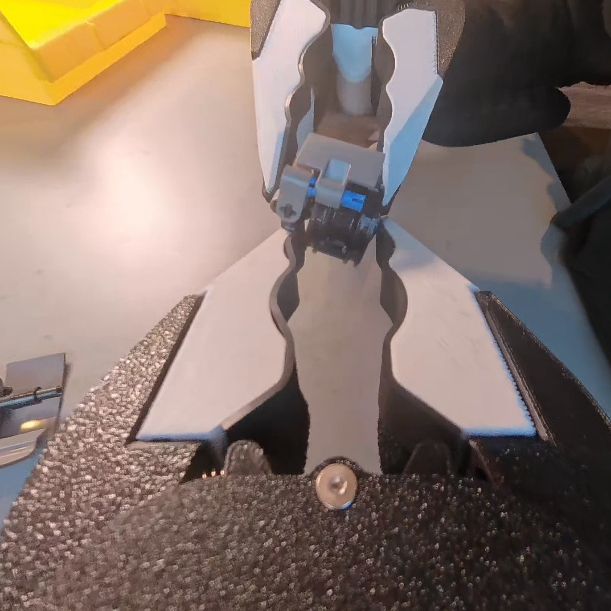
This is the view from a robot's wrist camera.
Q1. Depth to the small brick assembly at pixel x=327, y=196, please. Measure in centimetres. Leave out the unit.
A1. 9.8

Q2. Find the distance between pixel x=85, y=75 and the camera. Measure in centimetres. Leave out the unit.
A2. 32.3

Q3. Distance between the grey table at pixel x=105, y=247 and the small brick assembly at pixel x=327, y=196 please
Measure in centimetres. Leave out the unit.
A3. 18.7

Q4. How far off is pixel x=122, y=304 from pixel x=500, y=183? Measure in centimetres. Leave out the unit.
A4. 28.0

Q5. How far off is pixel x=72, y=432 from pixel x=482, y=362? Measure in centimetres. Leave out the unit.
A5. 7.9

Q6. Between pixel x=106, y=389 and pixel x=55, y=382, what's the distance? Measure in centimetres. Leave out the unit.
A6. 13.7

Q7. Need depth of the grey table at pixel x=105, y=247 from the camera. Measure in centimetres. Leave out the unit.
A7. 23.4

